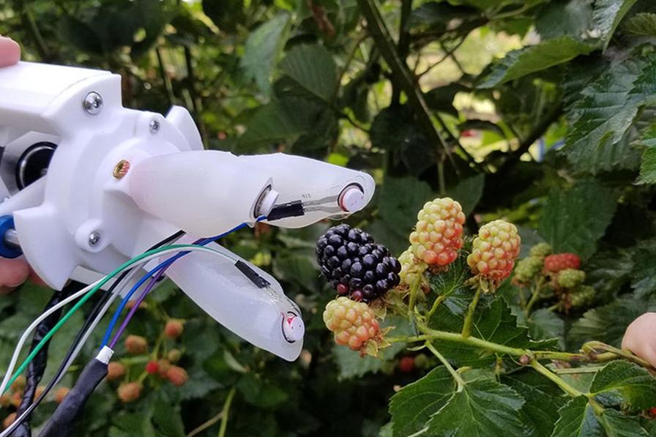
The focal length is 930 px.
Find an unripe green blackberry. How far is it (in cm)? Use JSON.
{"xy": [438, 232], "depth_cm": 27.6}
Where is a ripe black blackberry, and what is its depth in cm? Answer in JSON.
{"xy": [356, 263], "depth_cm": 28.7}
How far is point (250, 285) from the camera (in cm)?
29.6
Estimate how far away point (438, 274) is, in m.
0.29
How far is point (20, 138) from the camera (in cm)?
31.8
